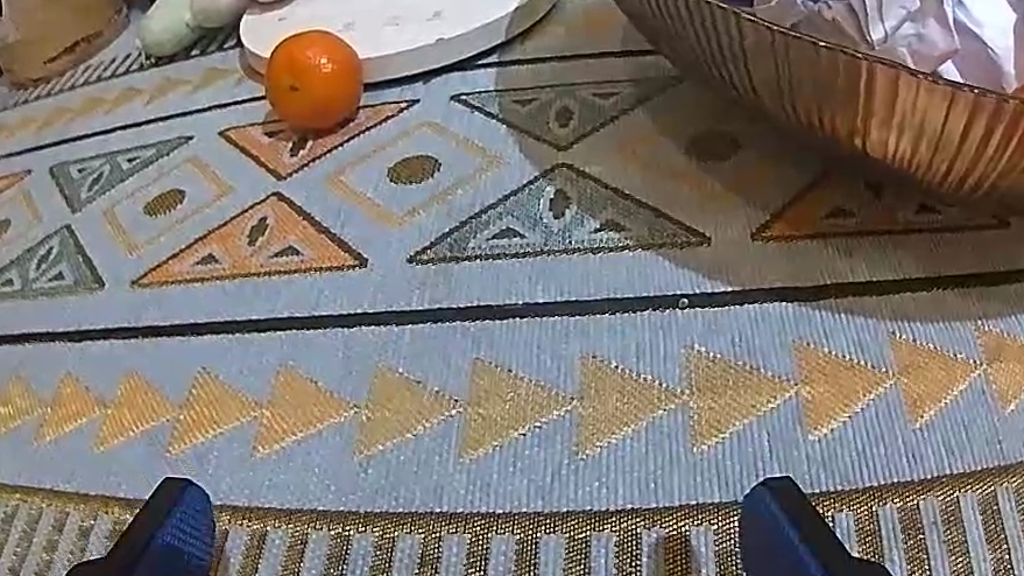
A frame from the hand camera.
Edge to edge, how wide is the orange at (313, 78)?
3.8 cm
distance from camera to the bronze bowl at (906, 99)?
12.3 cm
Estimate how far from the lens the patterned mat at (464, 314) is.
19.2 cm
